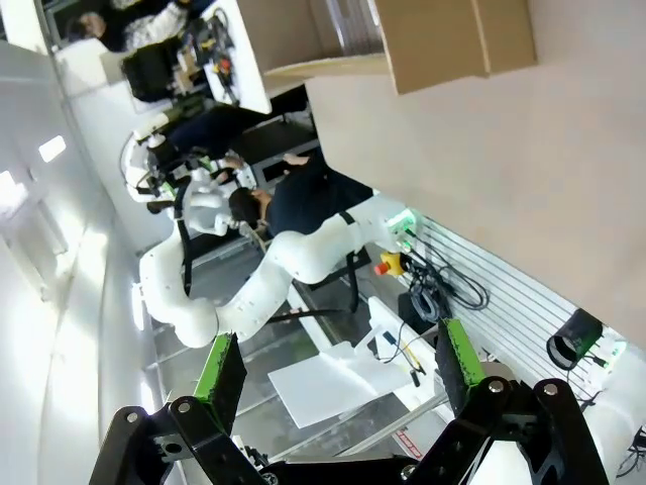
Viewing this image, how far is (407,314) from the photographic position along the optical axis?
129.4 centimetres

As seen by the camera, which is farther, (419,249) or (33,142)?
(33,142)

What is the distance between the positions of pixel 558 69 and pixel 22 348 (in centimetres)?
266.7

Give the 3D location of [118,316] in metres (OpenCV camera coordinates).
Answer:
(-2.474, 0.791, 3.909)

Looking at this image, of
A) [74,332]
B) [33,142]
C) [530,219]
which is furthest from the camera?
[33,142]

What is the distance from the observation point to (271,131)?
3.281 meters

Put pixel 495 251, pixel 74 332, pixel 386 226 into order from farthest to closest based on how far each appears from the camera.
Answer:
pixel 74 332 > pixel 386 226 > pixel 495 251

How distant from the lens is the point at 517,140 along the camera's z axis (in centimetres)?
43.9

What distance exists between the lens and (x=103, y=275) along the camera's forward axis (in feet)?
12.782

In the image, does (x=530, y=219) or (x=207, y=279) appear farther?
(x=207, y=279)

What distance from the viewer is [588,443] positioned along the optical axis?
0.070 metres

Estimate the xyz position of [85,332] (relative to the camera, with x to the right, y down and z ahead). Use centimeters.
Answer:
(-209.8, 71.9, 270.6)

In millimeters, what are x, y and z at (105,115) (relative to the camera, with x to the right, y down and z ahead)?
(-3491, -2153, 4880)

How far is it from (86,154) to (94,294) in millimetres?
2946

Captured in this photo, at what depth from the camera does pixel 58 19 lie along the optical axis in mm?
3733

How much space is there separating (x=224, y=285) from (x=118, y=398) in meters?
2.350

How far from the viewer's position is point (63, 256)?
2.872 metres

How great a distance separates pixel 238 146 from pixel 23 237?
6.521 ft

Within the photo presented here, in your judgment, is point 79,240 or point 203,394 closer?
point 203,394

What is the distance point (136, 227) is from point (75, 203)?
85.29 inches

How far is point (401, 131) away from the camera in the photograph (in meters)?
0.673

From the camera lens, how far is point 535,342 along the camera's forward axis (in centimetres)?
76.8

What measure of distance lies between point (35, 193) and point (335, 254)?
10.726ft
